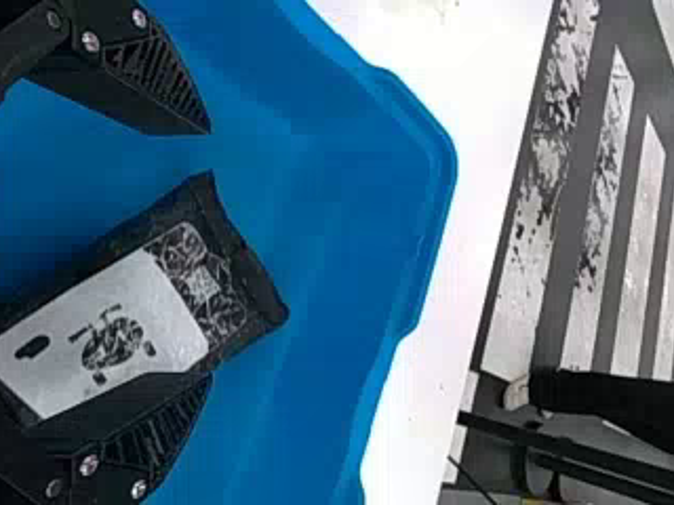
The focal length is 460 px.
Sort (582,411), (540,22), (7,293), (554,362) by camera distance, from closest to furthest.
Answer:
(7,293)
(540,22)
(582,411)
(554,362)

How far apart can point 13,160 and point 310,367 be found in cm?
17.1

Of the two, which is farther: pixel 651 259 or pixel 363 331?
pixel 651 259

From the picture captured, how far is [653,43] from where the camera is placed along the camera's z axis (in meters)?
3.305

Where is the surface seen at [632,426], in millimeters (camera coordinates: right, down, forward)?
(1184, 697, 1731)

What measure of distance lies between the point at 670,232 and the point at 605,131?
1.605 m

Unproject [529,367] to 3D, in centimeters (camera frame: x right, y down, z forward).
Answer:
(88.7, 52.9, 203.6)

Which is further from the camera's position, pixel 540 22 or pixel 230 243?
pixel 540 22

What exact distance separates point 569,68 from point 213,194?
2609 mm

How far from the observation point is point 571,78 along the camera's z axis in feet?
7.594

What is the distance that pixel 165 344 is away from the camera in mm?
203

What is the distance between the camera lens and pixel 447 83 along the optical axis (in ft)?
1.302

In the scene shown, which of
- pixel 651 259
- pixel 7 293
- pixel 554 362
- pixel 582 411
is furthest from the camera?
pixel 651 259

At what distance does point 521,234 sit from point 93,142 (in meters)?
1.989

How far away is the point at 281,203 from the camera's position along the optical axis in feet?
0.926

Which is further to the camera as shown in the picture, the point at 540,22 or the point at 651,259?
the point at 651,259

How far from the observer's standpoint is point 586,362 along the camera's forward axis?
2.449 meters

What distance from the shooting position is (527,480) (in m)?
1.975

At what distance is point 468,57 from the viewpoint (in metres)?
0.418

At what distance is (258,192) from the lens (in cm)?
27.3

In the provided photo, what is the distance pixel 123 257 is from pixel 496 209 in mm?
354

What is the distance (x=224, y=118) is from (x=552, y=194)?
2237 millimetres

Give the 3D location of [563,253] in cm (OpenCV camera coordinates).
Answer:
(116.1, 0.5, 225.3)
